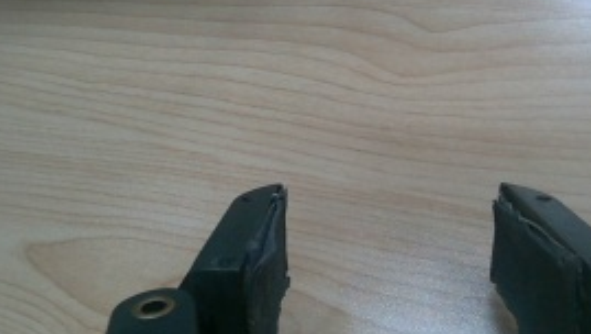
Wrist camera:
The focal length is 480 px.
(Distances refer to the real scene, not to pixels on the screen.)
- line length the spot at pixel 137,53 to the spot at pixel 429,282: 0.169 m
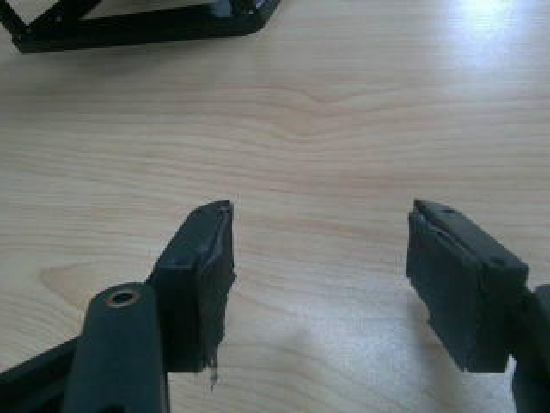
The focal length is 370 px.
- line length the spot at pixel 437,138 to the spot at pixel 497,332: 0.108 m
